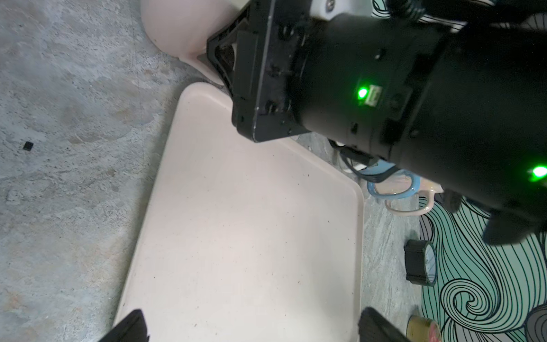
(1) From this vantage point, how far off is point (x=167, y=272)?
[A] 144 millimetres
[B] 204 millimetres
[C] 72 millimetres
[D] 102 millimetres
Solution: B
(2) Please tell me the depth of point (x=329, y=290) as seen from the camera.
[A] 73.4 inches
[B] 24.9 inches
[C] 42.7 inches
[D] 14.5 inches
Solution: D
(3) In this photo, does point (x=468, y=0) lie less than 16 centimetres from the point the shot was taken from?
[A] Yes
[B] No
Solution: A
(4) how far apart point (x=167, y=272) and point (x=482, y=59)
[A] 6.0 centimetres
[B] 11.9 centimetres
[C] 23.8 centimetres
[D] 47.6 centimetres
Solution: C
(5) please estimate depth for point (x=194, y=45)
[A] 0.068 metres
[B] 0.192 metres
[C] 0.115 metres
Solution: B
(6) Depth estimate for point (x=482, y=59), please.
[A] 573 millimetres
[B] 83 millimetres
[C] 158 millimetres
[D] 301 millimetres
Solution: B
